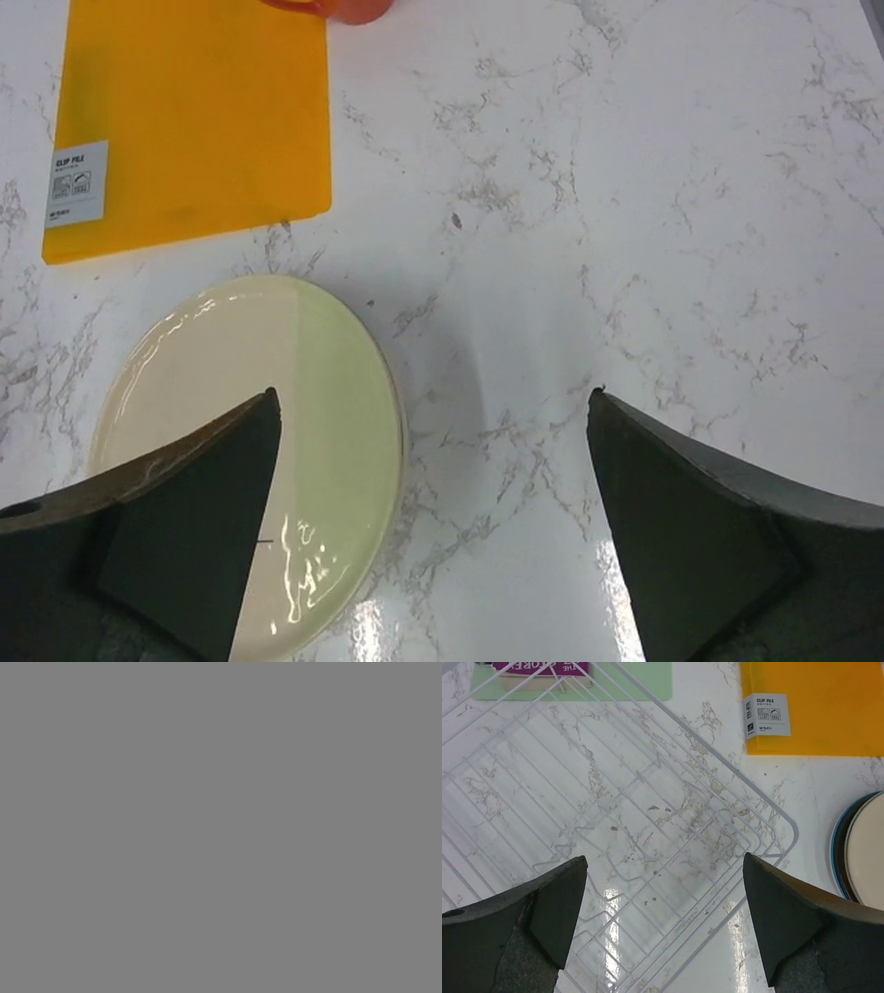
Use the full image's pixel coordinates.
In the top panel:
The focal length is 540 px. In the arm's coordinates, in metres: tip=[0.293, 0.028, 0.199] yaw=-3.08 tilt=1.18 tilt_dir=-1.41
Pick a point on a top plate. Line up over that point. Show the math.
Top plate: at (325, 441)
Going straight down, the gripper lands at: (507, 455)
Error right in the picture ≈ -0.091 m
Error up in the picture ≈ 0.006 m
Picture right, in the arm's axes = (cos(yaw), sin(yaw)) = (cos(-3.08), sin(-3.08)) = (-0.998, -0.062)
Picture up, in the arm's axes = (-sin(yaw), cos(yaw)) = (0.062, -0.998)
Move = error right × picture right + error up × picture up = -0.091 × (-0.998, -0.062) + 0.006 × (0.062, -0.998) = (0.091, 0.000) m
Goal = tip + move = (0.293, 0.028) + (0.091, 0.000) = (0.384, 0.028) m
Distance to move = √(0.091² + 0.000²) = 0.091 m
Already lined up (within 0.02 m)? 0.091 ≥ 0.02, so no
